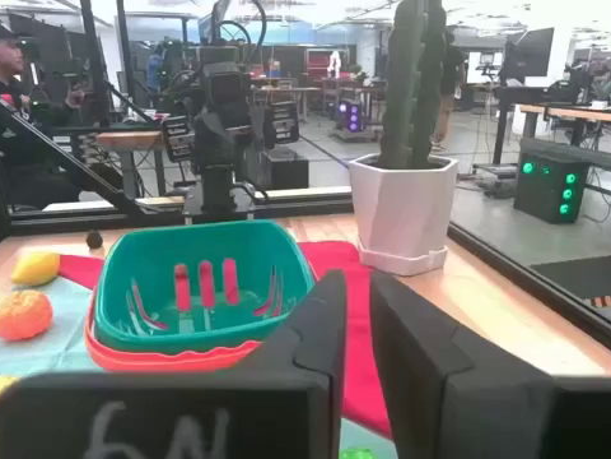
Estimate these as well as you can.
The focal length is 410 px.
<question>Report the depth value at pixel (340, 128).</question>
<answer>500.7cm</answer>
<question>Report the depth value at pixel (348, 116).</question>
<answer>493.7cm</answer>
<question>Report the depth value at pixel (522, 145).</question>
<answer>374.7cm</answer>
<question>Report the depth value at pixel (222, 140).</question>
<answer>54.3cm</answer>
